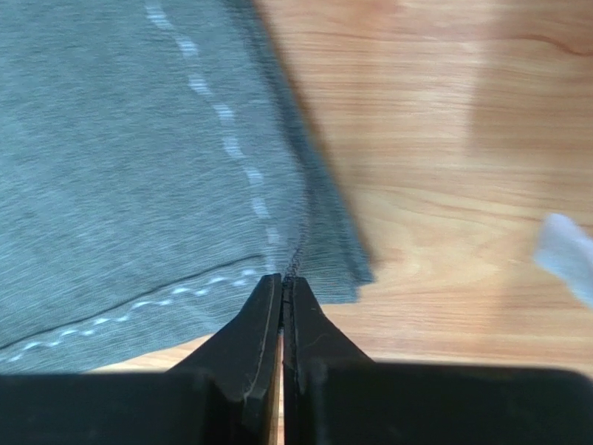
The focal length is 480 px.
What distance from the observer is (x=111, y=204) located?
7.39 inches

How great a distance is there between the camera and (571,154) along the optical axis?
162mm

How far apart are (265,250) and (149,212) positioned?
4.8 centimetres

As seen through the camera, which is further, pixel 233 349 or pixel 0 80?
pixel 0 80

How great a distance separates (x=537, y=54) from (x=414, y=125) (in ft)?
0.14

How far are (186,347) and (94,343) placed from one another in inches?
1.71

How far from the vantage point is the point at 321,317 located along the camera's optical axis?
0.350 feet

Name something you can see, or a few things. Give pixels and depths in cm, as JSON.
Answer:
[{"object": "napkin", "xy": [36, 168], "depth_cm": 18.4}]

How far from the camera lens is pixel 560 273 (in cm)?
18.5

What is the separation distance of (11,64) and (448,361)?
0.21 metres

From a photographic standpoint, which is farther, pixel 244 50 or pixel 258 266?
pixel 258 266

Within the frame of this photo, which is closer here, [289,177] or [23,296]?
[289,177]

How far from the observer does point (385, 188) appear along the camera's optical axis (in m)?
0.17

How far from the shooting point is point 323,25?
15.0cm

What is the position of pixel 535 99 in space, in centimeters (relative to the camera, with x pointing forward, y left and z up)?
(15.5, -7.6, 3.9)

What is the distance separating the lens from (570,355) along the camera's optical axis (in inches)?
8.01

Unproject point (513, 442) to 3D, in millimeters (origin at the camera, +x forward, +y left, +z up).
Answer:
(31, -14, -14)

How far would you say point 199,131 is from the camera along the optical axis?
0.560ft
